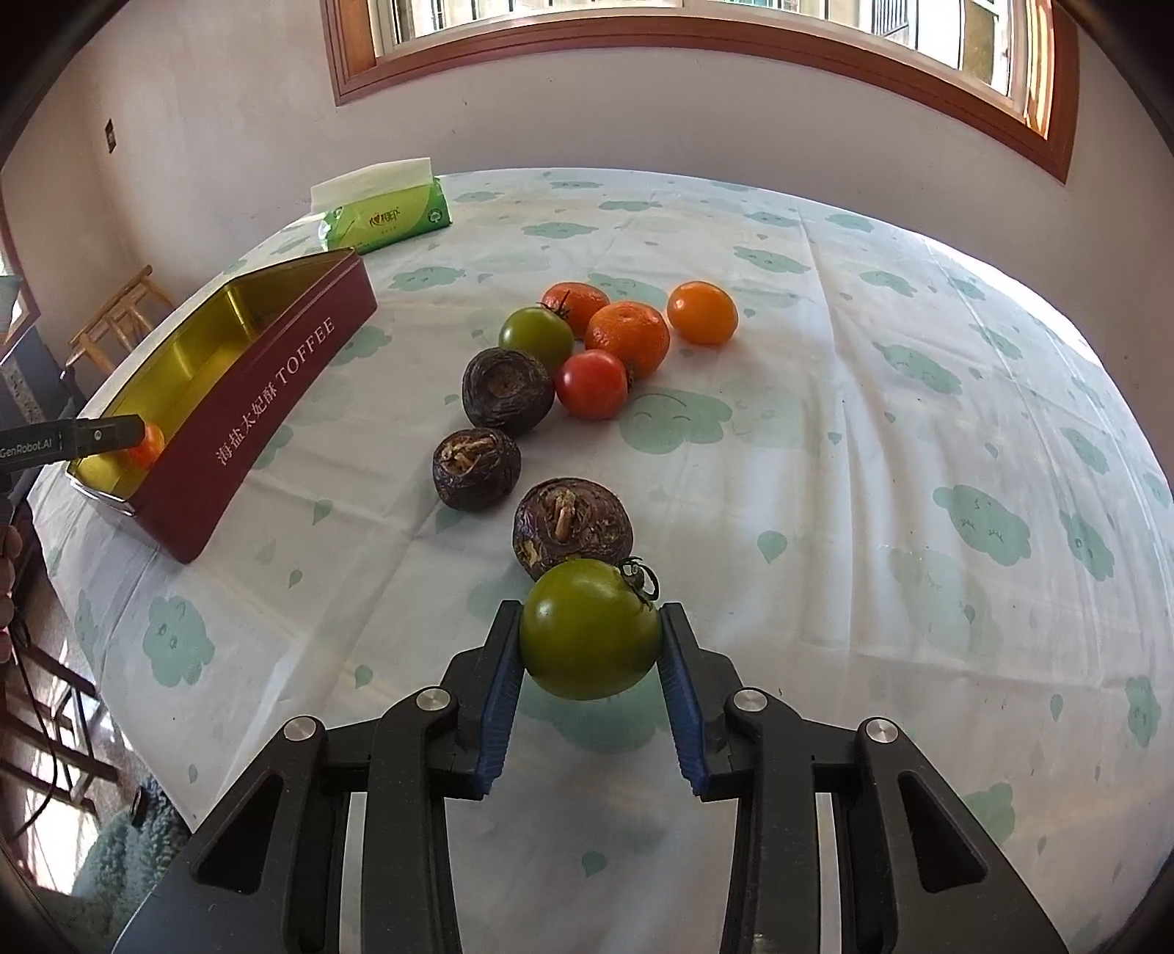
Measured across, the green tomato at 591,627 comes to 1.3 in.
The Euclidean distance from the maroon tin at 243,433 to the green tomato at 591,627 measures 8.7 in.
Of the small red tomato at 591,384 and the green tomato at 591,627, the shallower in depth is the green tomato.
